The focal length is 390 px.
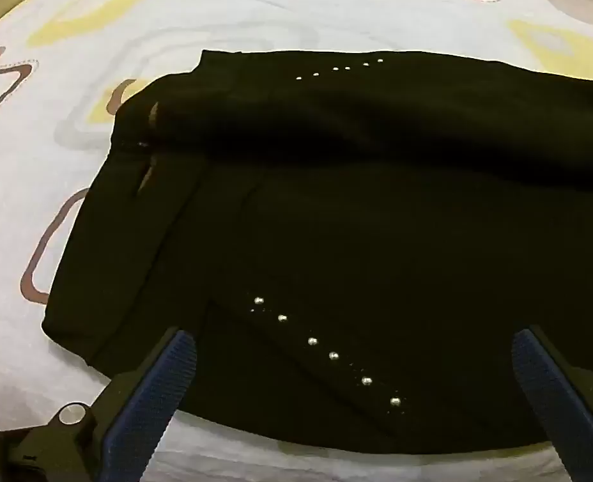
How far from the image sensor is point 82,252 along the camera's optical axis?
8.48 inches

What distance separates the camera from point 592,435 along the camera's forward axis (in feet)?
0.185

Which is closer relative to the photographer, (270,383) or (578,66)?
(270,383)

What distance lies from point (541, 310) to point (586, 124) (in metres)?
0.162

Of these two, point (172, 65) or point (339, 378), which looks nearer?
point (339, 378)

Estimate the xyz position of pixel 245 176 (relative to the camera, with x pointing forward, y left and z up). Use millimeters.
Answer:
(246, 33, 40)

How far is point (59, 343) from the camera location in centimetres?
18.6

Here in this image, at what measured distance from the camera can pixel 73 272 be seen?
0.681 ft

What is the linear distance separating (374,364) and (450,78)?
0.807ft

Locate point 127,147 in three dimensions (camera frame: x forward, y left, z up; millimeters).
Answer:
(267, 126, 66)

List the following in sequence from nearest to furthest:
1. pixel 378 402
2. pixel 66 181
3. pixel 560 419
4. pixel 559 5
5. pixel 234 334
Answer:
pixel 560 419
pixel 378 402
pixel 234 334
pixel 66 181
pixel 559 5

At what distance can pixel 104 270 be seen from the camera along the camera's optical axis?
20.8 centimetres

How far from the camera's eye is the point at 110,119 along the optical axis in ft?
1.046

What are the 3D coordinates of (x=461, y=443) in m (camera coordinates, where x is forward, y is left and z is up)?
(0.148, -0.069, -0.091)

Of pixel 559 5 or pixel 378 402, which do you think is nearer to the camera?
pixel 378 402

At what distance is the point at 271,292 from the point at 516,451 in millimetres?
145

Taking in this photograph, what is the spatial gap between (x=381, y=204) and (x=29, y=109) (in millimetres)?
395

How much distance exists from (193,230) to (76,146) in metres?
0.172

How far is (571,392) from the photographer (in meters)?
0.069

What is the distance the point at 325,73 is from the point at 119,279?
0.217 m

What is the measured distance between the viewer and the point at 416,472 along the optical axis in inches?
5.80

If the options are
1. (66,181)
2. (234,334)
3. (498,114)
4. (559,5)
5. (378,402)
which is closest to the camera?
(378,402)

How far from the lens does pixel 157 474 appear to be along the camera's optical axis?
0.153m
